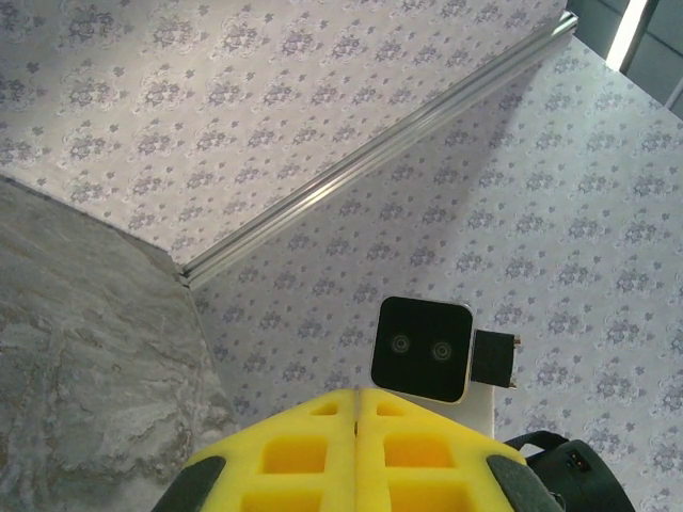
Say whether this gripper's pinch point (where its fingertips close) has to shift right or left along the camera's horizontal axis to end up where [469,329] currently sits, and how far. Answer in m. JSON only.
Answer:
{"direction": "right", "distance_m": 0.050}

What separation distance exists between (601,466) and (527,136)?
73.7 cm

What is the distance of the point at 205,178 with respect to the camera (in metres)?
0.73

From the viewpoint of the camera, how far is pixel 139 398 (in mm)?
530

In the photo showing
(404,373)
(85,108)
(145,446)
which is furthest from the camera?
(85,108)

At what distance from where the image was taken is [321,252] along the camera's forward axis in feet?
2.83

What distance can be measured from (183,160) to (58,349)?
0.34m

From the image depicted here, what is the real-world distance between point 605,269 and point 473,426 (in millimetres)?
664

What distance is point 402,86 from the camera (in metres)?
0.79

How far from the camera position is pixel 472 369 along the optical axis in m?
0.17

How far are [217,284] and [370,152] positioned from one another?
0.43 meters

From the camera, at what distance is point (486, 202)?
2.624ft

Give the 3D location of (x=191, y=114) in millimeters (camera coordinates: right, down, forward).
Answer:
(-230, -211, 618)

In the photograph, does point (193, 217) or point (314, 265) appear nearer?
point (193, 217)

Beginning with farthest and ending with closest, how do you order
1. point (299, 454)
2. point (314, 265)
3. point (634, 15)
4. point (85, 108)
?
point (634, 15) > point (314, 265) > point (85, 108) > point (299, 454)

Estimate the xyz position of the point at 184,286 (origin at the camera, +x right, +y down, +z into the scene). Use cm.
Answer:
(-33.6, 6.2, 86.4)

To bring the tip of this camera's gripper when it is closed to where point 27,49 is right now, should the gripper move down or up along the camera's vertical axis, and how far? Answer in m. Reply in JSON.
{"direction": "up", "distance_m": 0.261}

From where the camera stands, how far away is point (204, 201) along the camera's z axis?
0.78 m

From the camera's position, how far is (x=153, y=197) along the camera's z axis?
709mm

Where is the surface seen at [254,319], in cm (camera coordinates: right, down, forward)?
(-18.9, 12.9, 86.0)

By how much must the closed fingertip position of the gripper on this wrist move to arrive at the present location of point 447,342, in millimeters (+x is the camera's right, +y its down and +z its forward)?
(41, 2, 85)

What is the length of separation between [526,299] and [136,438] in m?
0.62

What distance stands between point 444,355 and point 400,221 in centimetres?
67.3

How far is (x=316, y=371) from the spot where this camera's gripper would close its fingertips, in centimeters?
72.3

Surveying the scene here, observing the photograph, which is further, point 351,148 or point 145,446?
point 351,148

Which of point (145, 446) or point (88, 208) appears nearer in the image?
point (145, 446)

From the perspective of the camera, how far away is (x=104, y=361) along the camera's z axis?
0.51 m
